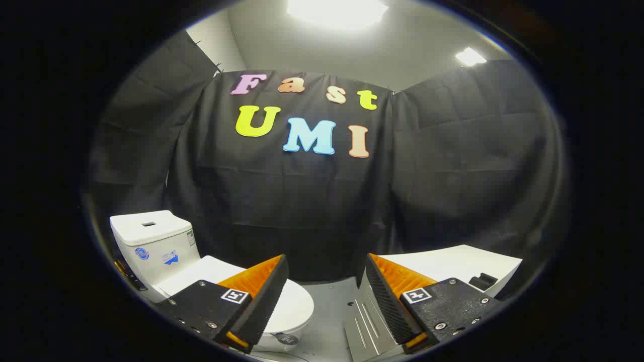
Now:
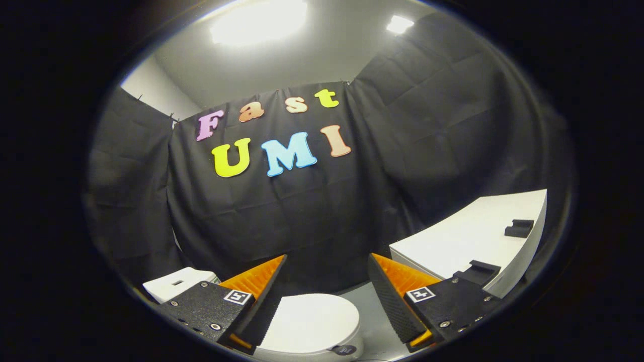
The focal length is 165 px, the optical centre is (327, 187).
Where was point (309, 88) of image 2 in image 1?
[355, 84]
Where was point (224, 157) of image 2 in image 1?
[249, 116]
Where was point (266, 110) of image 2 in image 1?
[307, 89]
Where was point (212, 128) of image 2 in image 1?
[249, 87]
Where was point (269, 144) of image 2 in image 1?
[296, 120]
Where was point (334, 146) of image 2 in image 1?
[355, 146]
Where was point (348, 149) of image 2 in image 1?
[366, 153]
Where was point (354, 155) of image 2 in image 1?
[370, 161]
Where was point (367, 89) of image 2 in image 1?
[409, 105]
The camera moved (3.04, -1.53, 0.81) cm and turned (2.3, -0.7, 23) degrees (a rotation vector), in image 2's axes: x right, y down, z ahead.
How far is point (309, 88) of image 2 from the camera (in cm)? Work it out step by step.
Match in image 1: (355, 84)
Lens distortion: too large to triangulate
Estimated depth ≈ 135.5 cm
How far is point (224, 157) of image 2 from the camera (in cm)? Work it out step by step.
Match in image 1: (249, 116)
Lens distortion: too large to triangulate
Estimated depth ≈ 103.1 cm
